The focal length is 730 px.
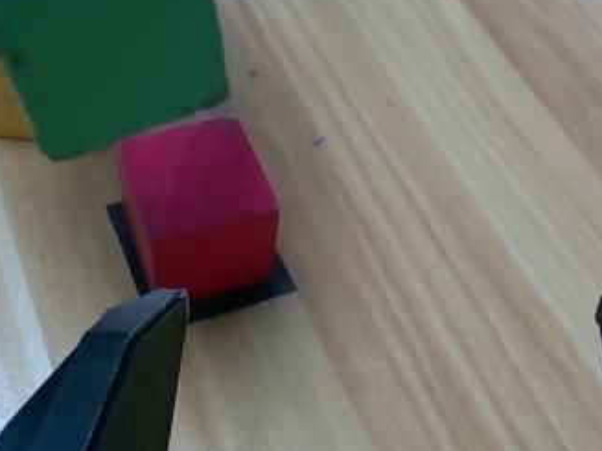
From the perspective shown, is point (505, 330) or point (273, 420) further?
point (505, 330)

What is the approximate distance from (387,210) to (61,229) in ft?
0.378

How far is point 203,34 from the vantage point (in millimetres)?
145

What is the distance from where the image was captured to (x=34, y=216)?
253 mm

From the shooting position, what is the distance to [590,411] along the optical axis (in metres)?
0.228

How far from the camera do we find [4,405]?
21.2 centimetres

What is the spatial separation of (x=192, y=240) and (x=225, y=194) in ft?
0.056

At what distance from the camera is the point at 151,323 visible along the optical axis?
106 mm

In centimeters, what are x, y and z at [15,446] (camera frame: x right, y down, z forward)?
(-3.2, 2.5, 8.1)

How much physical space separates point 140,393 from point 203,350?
13.3 centimetres

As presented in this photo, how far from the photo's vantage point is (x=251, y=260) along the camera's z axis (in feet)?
0.760

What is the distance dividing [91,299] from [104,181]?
49 mm

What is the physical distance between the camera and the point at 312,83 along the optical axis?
30.6 cm

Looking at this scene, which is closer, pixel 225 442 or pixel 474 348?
pixel 225 442

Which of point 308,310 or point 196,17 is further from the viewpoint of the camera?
point 308,310

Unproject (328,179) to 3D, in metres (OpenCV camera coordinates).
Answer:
(0.010, -0.017, 0.276)

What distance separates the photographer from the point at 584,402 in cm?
23.0

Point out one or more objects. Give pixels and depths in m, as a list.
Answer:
- clean bright red cube [197, 203]: 0.214 m
